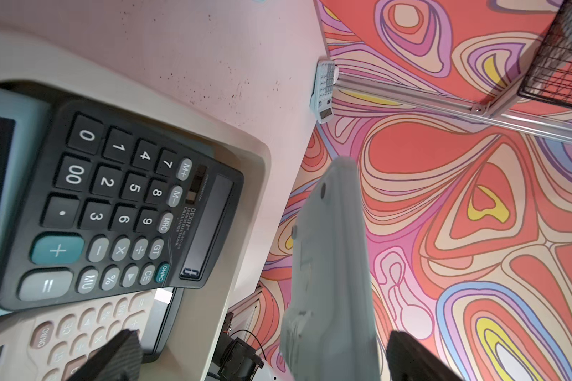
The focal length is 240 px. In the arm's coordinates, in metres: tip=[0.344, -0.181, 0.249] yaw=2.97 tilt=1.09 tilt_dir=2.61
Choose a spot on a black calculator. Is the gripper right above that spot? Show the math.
Black calculator: pixel (126, 212)
Where the gripper would land: (77, 218)
Error right in the picture ≈ 0.023 m
Error up in the picture ≈ -0.013 m (measured in the arm's xy plane; from this camera angle, the point appears above the landing spot)
Picture right, in the arm's axes = (cos(yaw), sin(yaw)) = (cos(2.97), sin(2.97)) = (-0.985, 0.171)
Picture up, in the arm's axes = (-sin(yaw), cos(yaw)) = (-0.171, -0.985)
Move = error right * picture right + error up * picture up = 0.023 * (-0.985, 0.171) + (-0.013) * (-0.171, -0.985) = (-0.020, 0.017) m
New position = tip + move = (0.344, -0.181) + (-0.020, 0.017) = (0.324, -0.164) m
Distance to move = sqrt((-0.020)^2 + 0.017^2) = 0.026 m
Lined up (within 0.02 m)? 0.026 >= 0.02, so no
